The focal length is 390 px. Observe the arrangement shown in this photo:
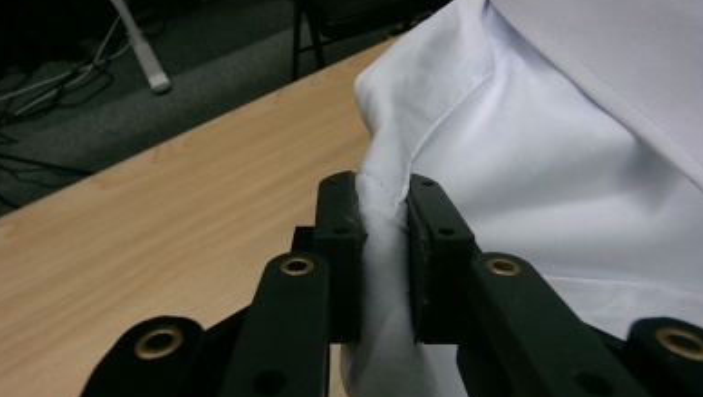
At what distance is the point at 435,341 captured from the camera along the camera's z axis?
8.2 centimetres

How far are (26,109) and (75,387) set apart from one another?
1689mm

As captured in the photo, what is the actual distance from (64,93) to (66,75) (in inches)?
5.13

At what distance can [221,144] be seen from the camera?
1.118 feet

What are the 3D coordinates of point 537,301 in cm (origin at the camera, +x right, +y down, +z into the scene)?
(3.0, 1.7, 6.4)

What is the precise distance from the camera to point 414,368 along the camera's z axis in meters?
0.081

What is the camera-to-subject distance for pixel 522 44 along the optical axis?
0.148 meters

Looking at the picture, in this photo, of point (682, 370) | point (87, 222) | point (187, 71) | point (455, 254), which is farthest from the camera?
point (187, 71)

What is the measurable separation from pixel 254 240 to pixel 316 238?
211 mm

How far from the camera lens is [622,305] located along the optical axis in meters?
0.191

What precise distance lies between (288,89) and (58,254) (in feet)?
0.777

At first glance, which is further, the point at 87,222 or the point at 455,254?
the point at 87,222

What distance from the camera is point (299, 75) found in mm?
1451

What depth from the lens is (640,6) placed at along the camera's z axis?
15.1 centimetres

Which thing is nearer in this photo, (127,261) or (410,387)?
(410,387)

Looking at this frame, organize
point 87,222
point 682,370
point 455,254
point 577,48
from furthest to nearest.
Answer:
point 87,222 > point 577,48 > point 455,254 > point 682,370

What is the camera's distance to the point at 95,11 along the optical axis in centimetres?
163.3

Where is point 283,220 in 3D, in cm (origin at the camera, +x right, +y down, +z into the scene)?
(-5.0, 1.6, 28.8)

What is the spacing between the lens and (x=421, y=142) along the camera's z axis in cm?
11.8

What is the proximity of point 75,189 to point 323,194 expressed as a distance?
0.311 m

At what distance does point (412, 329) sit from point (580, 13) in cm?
13.7

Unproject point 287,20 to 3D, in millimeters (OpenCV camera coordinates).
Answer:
(-289, -795, 1757)

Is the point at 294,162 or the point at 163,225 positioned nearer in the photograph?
the point at 163,225
